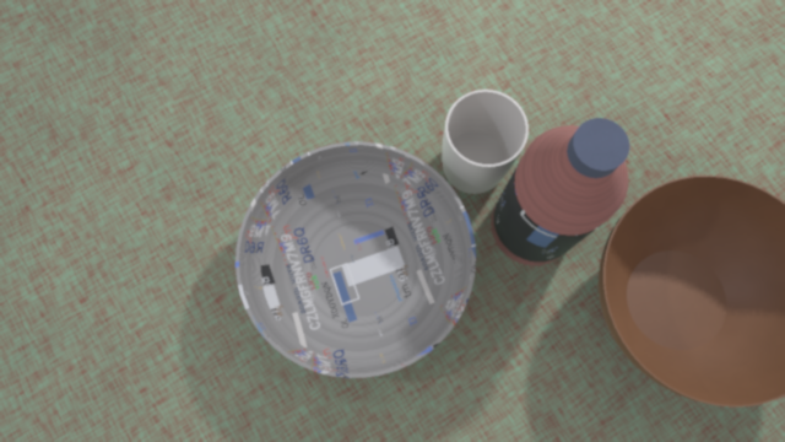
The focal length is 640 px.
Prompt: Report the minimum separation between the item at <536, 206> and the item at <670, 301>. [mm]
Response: 10

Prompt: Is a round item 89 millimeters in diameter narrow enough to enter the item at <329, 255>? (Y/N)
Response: Y.

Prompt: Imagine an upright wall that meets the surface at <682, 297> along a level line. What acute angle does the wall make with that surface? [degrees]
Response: 90

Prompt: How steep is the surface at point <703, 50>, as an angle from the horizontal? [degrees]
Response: 0

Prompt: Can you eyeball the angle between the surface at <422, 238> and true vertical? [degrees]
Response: 60

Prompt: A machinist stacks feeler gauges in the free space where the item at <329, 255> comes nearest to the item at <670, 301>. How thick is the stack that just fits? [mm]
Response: 83

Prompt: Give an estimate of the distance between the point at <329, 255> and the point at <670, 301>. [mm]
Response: 262

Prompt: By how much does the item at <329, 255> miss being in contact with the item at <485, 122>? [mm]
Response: 13

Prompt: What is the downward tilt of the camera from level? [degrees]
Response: 75

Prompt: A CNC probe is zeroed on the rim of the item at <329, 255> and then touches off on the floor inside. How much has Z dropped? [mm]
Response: 53

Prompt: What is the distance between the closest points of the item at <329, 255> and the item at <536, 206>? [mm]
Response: 25

